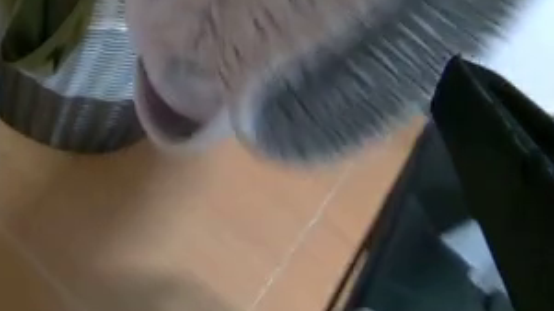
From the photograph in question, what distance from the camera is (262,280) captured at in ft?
3.283

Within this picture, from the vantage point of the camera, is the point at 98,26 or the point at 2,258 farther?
the point at 2,258

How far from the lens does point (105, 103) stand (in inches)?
32.38

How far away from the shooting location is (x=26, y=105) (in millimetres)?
819

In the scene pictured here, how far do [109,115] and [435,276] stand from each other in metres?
0.549

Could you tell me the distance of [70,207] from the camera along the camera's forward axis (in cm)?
87.7

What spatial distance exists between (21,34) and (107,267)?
411 millimetres

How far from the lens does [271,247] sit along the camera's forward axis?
1.038 m

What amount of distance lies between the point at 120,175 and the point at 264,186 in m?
0.268

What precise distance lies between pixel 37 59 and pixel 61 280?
371mm

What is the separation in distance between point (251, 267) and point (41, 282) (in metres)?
0.340

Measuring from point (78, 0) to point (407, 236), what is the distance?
363 millimetres

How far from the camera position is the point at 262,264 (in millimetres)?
1015

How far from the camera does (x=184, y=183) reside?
39.48 inches

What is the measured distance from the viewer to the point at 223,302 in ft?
3.100

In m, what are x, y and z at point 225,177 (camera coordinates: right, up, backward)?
(-0.093, -0.036, -1.050)

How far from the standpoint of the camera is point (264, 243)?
40.66 inches

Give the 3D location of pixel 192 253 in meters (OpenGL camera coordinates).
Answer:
(-0.137, -0.152, -0.954)

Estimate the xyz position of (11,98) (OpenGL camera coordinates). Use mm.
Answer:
(-383, 82, -818)
